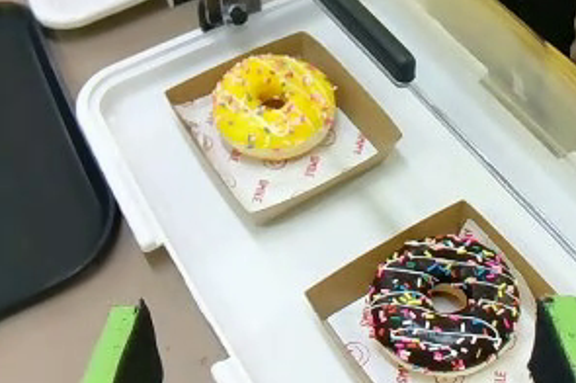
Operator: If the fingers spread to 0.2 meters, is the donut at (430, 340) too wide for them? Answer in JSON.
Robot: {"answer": false}
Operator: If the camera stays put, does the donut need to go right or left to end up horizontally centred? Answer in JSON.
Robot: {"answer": "left"}
